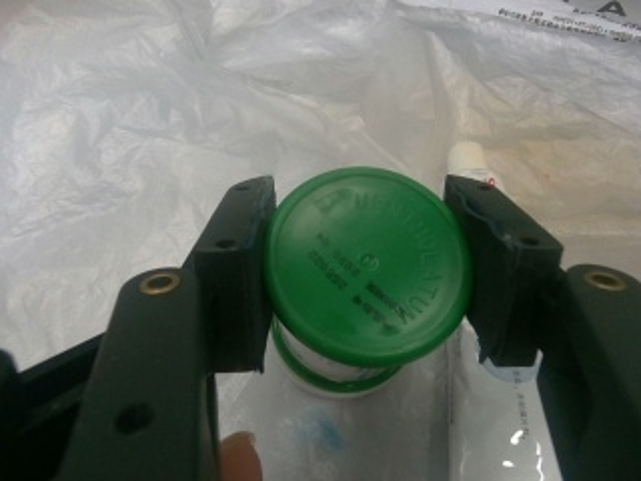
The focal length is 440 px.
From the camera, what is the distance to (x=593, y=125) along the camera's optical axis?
186 millimetres

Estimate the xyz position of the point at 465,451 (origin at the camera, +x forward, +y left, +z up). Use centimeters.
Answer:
(10.3, -3.5, -5.1)

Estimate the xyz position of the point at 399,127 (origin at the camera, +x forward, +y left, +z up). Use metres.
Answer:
(0.182, -0.033, 0.048)

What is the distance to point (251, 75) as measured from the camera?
7.55 inches

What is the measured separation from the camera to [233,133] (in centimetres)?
17.4

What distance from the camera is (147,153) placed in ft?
0.56

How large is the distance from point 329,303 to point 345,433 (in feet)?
0.18

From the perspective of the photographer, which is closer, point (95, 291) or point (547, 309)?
point (547, 309)

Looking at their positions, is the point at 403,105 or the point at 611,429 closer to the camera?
the point at 611,429

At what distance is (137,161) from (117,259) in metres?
0.04

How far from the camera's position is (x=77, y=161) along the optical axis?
0.562ft

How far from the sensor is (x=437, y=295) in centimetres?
7.3

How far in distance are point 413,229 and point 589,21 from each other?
0.22 metres

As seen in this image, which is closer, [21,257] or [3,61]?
[21,257]

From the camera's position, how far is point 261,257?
0.250 feet

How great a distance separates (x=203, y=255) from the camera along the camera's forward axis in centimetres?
6.8

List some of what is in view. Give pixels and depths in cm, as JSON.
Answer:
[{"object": "green-capped jar", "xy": [367, 265], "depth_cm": 7.6}]

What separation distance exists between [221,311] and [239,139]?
0.12 m
